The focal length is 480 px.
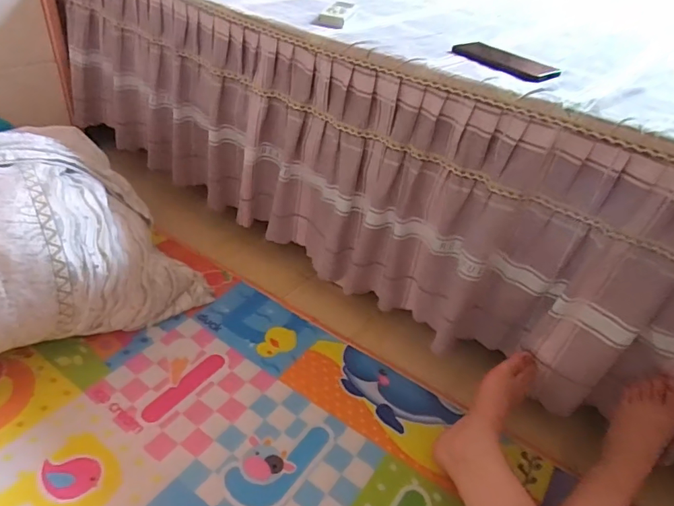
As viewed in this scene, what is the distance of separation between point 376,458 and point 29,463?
19.22 inches

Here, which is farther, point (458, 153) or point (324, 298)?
point (324, 298)

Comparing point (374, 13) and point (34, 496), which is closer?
point (34, 496)

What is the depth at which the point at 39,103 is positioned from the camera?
120.6cm

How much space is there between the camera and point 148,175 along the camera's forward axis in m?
1.154

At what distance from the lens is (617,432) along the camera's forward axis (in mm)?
679

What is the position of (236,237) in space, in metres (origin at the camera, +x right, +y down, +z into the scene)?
(-0.230, -0.035, 1.092)

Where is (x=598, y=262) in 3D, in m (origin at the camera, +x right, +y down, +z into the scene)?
(0.346, 0.012, 0.628)

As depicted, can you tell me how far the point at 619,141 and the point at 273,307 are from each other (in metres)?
0.629

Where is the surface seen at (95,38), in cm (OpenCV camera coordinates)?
(-57.1, -50.8, 113.8)

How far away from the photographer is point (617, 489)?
24.68 inches

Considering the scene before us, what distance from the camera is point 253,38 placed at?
2.807 feet

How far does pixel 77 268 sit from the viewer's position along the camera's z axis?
2.229 feet

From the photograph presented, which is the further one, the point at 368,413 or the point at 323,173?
the point at 323,173

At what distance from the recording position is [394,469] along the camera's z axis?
2.315 ft

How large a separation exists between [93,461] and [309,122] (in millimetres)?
631

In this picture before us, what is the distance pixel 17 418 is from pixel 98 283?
232mm

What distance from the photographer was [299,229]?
3.157 ft

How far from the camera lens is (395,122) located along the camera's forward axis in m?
0.747

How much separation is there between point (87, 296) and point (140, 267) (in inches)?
3.74

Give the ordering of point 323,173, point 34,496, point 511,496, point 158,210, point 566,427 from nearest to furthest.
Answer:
1. point 511,496
2. point 34,496
3. point 566,427
4. point 323,173
5. point 158,210

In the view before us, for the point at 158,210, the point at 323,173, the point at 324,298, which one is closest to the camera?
the point at 323,173

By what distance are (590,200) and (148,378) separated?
70.9cm
